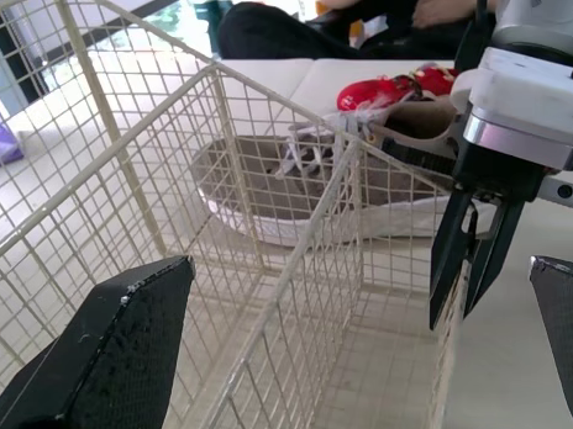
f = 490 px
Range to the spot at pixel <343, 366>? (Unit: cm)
30.0 cm
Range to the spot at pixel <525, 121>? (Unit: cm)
16.9 cm
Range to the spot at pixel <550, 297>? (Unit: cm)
8.9 cm
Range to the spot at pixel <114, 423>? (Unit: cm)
6.6 cm
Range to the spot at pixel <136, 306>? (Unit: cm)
7.4 cm
